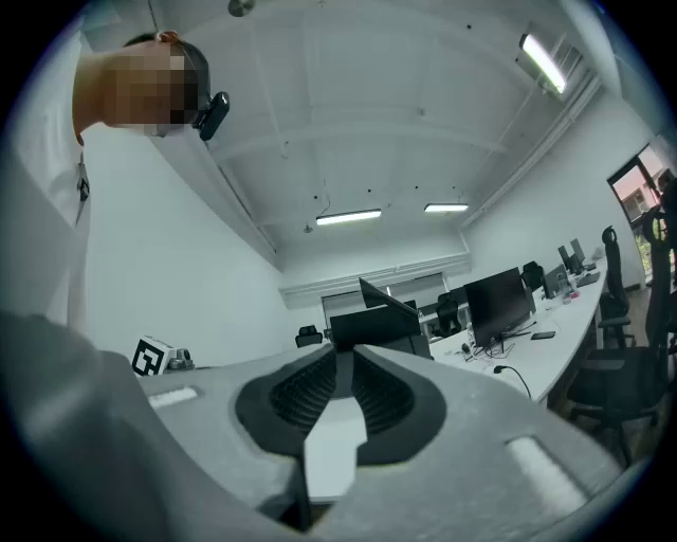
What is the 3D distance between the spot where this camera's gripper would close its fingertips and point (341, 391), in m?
0.901

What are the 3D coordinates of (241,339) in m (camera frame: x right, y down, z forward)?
(-1.147, 0.832, 1.564)

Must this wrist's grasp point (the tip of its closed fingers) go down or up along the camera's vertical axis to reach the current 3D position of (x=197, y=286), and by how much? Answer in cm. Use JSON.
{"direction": "down", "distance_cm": 11.8}

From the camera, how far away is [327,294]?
4026 mm

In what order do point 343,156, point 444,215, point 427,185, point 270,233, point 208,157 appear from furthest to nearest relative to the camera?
point 444,215 → point 270,233 → point 427,185 → point 343,156 → point 208,157

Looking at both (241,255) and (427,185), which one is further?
(427,185)

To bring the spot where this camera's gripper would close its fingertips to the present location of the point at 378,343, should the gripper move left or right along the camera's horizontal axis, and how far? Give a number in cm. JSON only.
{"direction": "right", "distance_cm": 25.0}

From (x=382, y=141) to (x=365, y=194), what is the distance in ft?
3.798

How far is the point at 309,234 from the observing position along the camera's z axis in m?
4.003

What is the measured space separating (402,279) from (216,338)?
166.04 inches

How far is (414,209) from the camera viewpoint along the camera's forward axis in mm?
3808

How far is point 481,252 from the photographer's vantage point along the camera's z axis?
357.0cm

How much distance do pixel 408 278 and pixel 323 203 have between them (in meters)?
3.025

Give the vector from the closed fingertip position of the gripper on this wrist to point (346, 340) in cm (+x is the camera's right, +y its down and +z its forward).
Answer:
(3.8, 42.5, 87.4)

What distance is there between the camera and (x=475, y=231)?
370.2 cm

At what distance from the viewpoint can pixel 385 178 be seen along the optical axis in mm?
2836

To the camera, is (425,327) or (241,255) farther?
(425,327)

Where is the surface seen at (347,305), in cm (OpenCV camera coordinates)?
(15.0, 99.6, 404.1)

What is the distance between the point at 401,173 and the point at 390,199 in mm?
711

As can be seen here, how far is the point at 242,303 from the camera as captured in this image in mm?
1833

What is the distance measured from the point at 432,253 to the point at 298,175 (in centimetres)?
392.9

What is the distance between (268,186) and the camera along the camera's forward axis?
2.529 meters

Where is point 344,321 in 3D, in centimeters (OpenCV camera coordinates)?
(1.7, 35.3, 100.1)

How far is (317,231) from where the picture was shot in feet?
12.936

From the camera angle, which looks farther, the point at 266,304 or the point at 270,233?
the point at 270,233

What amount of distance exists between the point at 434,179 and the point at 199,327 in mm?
4451

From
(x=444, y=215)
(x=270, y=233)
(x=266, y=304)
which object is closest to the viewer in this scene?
(x=266, y=304)
